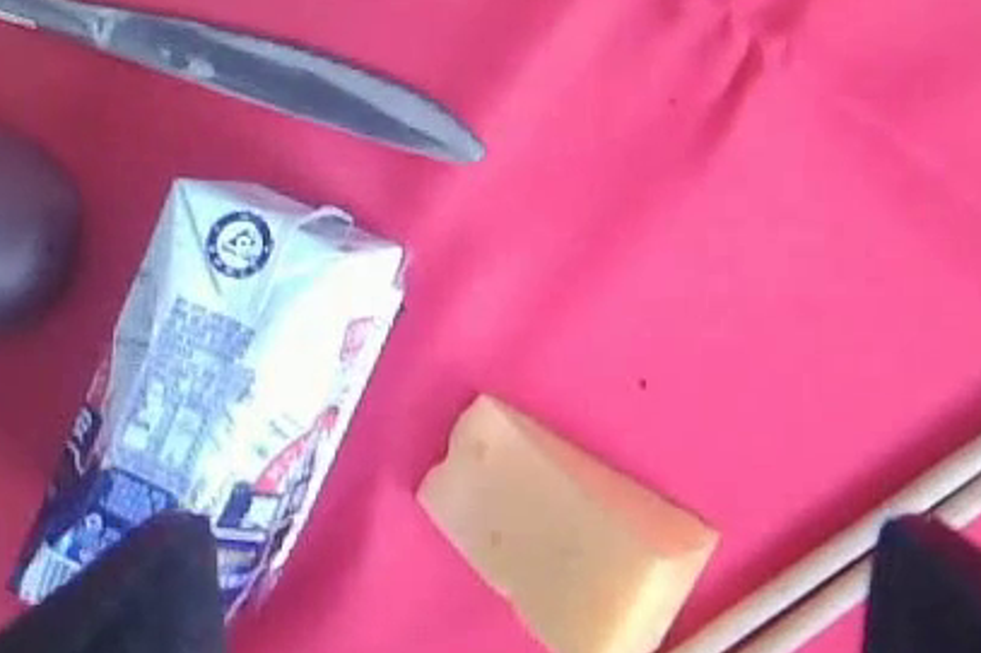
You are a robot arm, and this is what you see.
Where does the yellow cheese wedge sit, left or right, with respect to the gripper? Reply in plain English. To reach the yellow cheese wedge, the hand has to go right.
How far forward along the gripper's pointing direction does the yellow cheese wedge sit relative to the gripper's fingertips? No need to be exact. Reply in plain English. The gripper's remaining advance to be level with the yellow cheese wedge is 12 cm.
